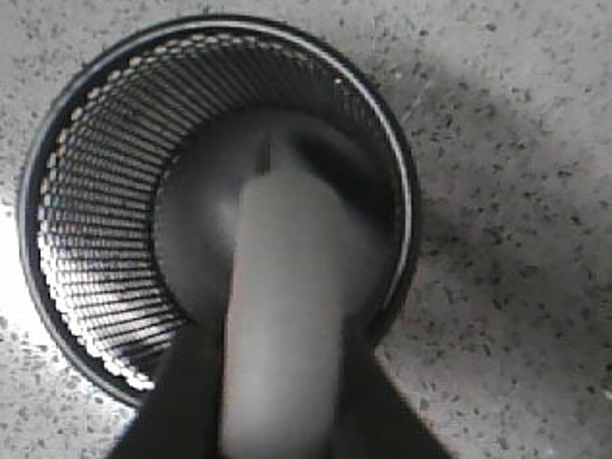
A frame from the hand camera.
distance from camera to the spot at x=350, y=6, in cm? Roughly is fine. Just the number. 30
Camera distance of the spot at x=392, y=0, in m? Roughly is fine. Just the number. 0.30
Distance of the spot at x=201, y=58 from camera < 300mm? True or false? True
